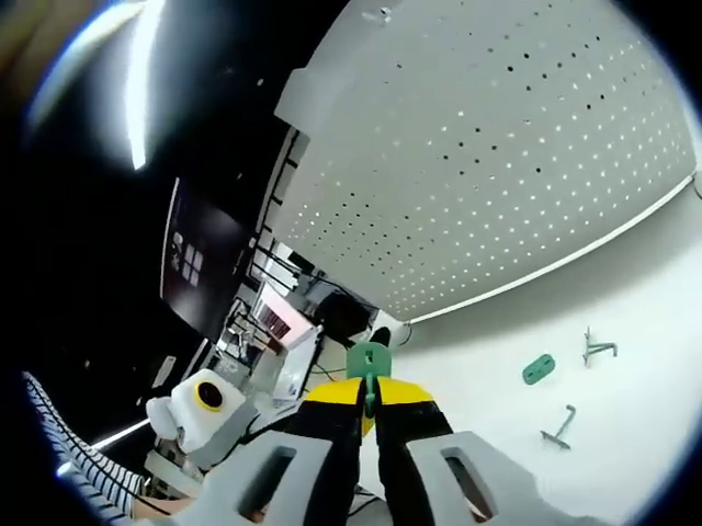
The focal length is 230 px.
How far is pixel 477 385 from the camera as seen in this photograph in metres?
0.276

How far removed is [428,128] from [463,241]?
0.535 feet

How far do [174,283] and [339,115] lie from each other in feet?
2.857

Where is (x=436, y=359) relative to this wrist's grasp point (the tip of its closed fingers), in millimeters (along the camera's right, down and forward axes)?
(118, 109, 258)

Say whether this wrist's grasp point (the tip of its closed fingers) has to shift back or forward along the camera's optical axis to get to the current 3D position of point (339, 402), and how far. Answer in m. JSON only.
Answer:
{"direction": "back", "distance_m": 0.048}

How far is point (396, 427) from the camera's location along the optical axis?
2.38 inches

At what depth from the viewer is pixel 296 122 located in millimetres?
2457

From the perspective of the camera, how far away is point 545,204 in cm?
20.9

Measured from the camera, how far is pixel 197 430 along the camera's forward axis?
0.099m

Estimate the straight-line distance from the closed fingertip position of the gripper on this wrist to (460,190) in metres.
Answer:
0.218

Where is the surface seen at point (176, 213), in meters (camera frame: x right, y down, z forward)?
(-0.596, -0.178, 0.536)

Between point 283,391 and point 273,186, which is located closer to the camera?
point 283,391

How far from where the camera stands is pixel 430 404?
0.242 feet

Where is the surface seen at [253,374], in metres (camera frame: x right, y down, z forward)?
(-2.183, 2.062, 3.859)

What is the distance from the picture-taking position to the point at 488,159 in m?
0.206

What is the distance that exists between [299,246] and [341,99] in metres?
0.304

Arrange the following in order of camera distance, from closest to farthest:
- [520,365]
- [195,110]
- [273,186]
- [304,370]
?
[520,365], [304,370], [195,110], [273,186]

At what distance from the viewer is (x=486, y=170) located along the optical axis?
216 millimetres

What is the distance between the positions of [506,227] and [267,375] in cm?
468.7

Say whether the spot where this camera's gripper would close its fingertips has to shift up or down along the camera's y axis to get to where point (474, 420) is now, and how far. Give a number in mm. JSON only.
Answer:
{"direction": "down", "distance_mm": 148}

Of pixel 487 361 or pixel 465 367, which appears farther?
pixel 465 367

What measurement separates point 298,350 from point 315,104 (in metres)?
2.734

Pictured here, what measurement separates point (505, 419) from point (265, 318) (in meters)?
0.877

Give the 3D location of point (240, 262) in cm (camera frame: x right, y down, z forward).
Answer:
(-36.0, -2.1, 60.6)

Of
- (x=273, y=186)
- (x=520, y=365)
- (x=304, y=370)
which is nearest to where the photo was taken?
(x=520, y=365)

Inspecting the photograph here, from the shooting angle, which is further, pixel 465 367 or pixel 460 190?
pixel 465 367

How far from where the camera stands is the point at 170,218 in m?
0.547
